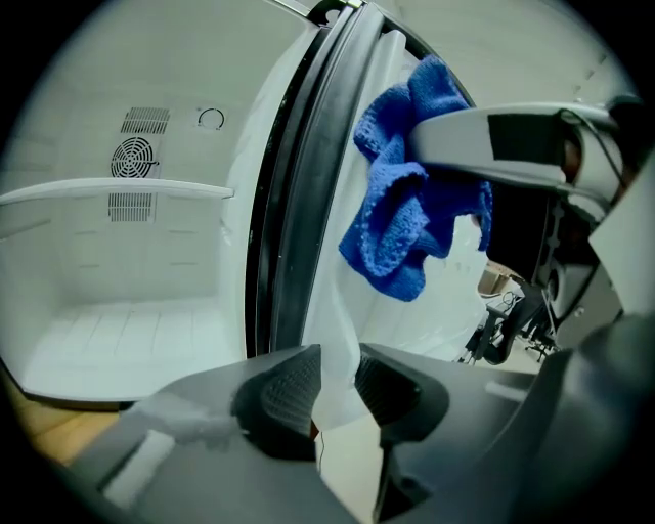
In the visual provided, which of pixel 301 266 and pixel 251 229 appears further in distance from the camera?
pixel 251 229

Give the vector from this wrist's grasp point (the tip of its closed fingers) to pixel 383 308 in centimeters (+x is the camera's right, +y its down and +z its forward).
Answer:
(4.8, -0.7, 5.4)

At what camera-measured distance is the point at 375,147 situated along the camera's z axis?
0.202 ft

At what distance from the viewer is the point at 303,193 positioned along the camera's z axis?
77mm

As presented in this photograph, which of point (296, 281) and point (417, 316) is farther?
point (417, 316)

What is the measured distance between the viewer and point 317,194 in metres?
0.080

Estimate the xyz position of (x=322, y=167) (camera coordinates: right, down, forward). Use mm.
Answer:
(-5, -53, 74)

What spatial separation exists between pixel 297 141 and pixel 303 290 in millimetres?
89

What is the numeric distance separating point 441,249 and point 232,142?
1.119 ft

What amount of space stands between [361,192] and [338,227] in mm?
24

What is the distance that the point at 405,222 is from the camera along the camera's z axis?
0.198 feet

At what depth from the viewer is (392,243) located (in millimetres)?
64

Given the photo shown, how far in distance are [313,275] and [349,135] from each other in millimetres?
87

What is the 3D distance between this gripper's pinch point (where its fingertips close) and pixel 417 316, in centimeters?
15.1

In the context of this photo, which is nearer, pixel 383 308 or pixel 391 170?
pixel 391 170

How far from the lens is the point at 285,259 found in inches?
3.50

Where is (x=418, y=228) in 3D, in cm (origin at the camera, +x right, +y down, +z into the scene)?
(3.6, -1.6, 6.0)

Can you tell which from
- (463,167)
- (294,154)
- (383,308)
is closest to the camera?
(463,167)

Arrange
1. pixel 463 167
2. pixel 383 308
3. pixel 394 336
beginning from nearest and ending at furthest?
1. pixel 463 167
2. pixel 383 308
3. pixel 394 336

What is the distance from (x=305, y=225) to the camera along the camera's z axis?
84 millimetres

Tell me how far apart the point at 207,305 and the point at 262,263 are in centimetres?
26.9

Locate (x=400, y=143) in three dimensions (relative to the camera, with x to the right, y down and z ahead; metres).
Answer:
(0.034, -0.062, 0.062)

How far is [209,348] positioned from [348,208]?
0.259m

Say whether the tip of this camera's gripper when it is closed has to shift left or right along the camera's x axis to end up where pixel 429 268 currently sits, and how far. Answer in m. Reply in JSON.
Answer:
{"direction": "right", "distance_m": 0.115}

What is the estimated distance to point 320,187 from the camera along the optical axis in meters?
0.079

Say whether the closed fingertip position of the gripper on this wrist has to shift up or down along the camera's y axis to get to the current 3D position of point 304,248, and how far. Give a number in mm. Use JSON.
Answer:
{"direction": "up", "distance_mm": 64}

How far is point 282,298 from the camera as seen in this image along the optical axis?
0.097 m
